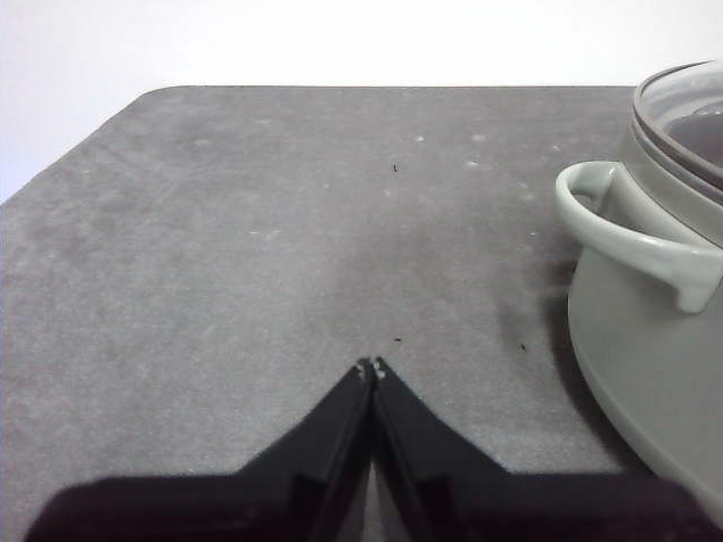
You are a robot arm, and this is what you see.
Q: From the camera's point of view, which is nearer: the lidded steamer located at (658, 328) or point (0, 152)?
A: lidded steamer located at (658, 328)
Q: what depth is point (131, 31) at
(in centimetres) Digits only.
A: 70.8
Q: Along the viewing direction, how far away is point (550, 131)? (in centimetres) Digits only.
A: 57.7
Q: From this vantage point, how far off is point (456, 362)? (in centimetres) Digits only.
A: 29.1
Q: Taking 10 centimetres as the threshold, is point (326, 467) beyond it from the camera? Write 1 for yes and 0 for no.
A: 0
